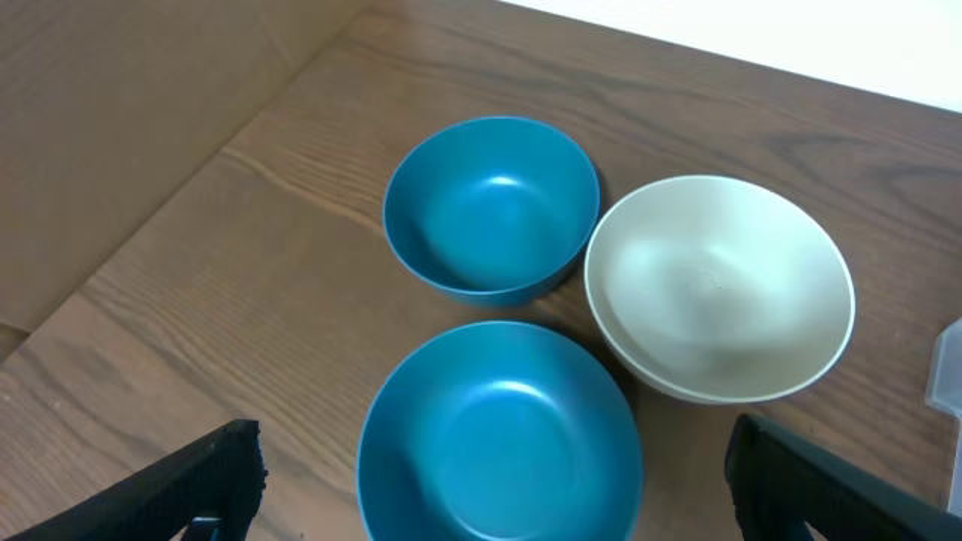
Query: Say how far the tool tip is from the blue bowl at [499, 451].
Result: 26.3cm.
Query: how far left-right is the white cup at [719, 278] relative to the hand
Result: Right by 18.7cm.
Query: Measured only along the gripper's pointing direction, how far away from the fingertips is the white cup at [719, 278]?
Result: 27.6cm.
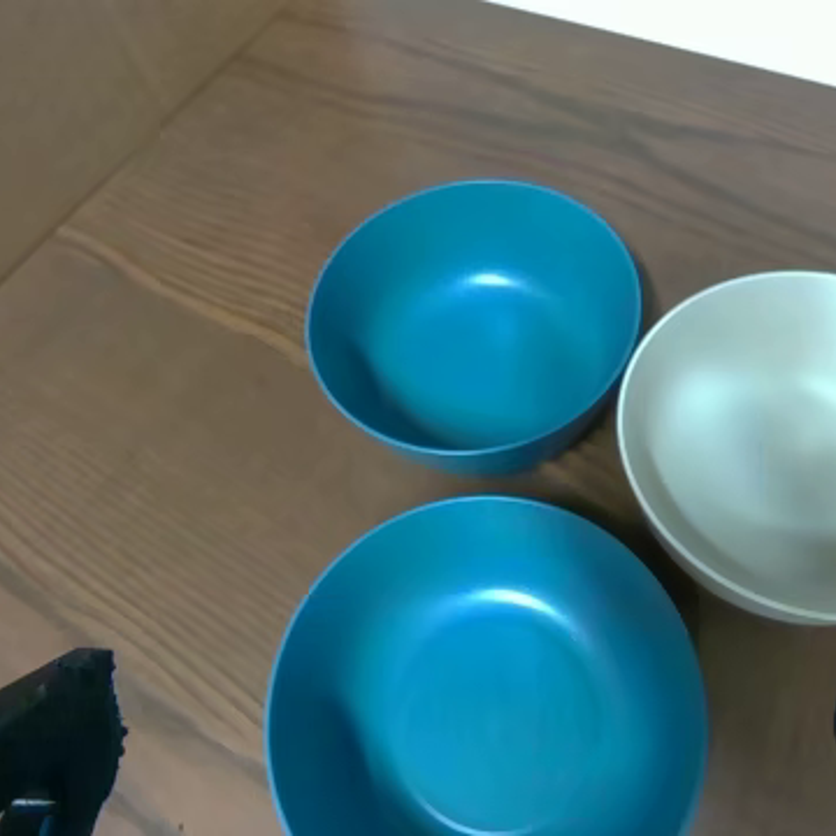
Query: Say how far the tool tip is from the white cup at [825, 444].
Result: 34.5cm.
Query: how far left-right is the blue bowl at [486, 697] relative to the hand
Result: Right by 1.0cm.
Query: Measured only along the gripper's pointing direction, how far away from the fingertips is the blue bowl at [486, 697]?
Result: 18.0cm.
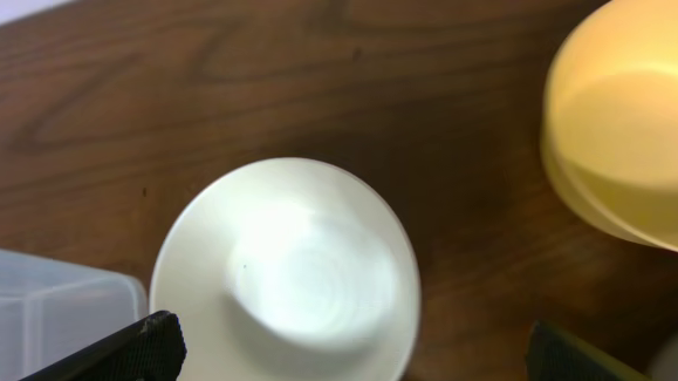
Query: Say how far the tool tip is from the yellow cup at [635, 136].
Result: 19.1cm.
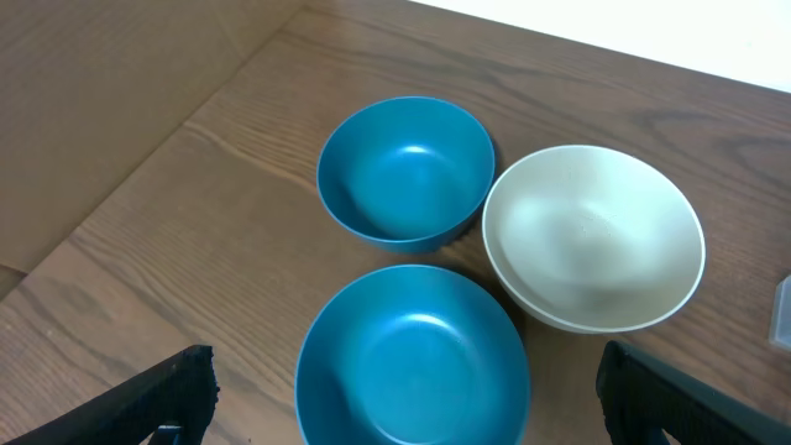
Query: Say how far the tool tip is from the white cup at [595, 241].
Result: 34.4cm.
